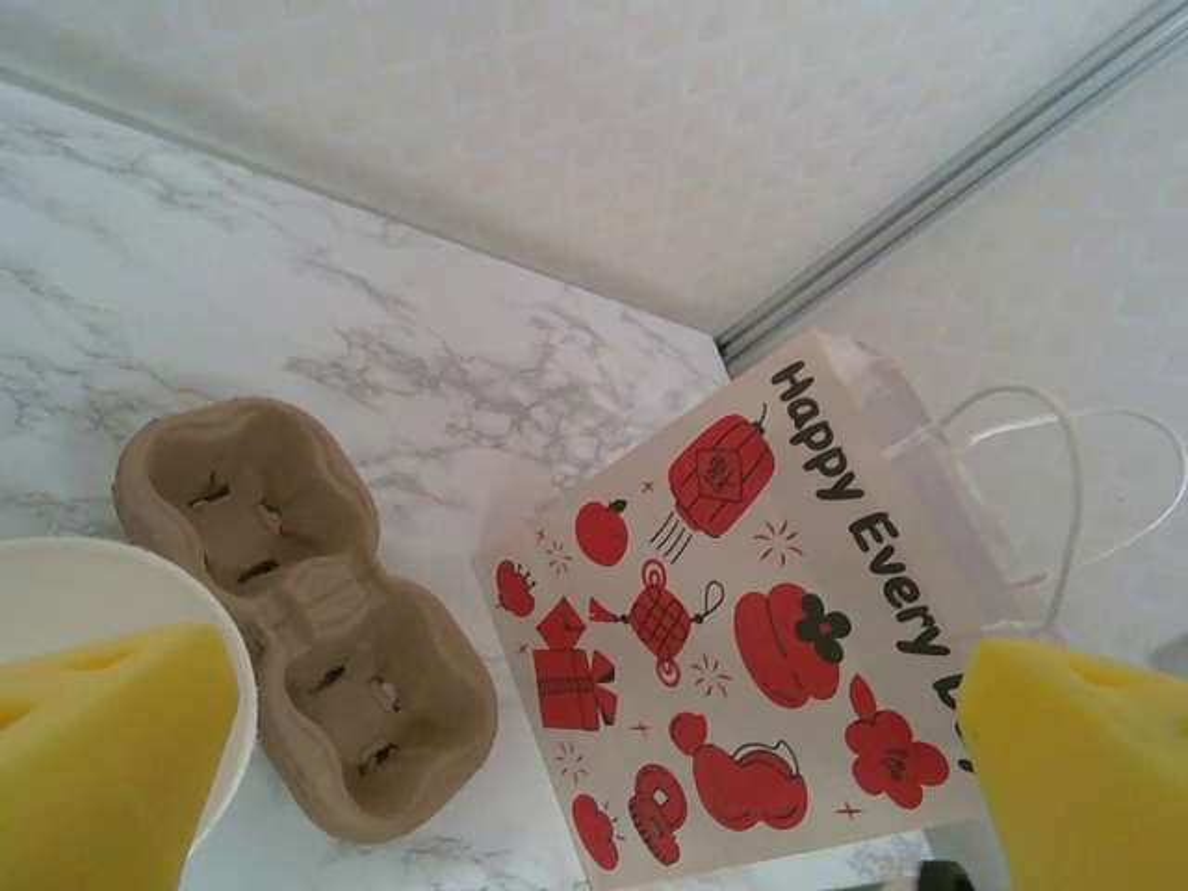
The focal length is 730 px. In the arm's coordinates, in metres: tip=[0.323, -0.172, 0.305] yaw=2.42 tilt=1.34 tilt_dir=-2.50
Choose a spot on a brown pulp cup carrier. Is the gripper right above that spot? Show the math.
Brown pulp cup carrier: at (242, 490)
Where the gripper would land: below the picture
Offset right in the picture ~ -0.008 m
Offset up in the picture ~ 0.190 m
Picture right, in the arm's axes = (cos(yaw), sin(yaw)) = (cos(2.42), sin(2.42)) = (-0.751, 0.661)
Picture up, in the arm's axes = (-sin(yaw), cos(yaw)) = (-0.661, -0.751)
Move = offset right * picture right + offset up * picture up = -0.008 * (-0.751, 0.661) + 0.190 * (-0.661, -0.751) = (-0.120, -0.148) m
Goal = tip + move = (0.323, -0.172) + (-0.120, -0.148) = (0.203, -0.320) m
Length of the move = sqrt((-0.120)**2 + (-0.148)**2) = 0.191 m
Lined up (within 0.02 m)? 0.191 >= 0.02, so no
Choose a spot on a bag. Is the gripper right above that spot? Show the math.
Bag: at (739, 622)
Where the gripper would land: below the picture
Offset right in the picture ~ 0.198 m
Offset up in the picture ~ 0.132 m
Picture right, in the arm's axes = (cos(yaw), sin(yaw)) = (cos(2.42), sin(2.42)) = (-0.751, 0.661)
Picture up, in the arm's axes = (-sin(yaw), cos(yaw)) = (-0.661, -0.751)
Move = offset right * picture right + offset up * picture up = 0.198 * (-0.751, 0.661) + 0.132 * (-0.661, -0.751) = (-0.236, 0.032) m
Goal = tip + move = (0.323, -0.172) + (-0.236, 0.032) = (0.087, -0.140) m
Length of the move = sqrt((-0.236)**2 + 0.032**2) = 0.238 m
Lined up (within 0.02 m)? 0.238 >= 0.02, so no
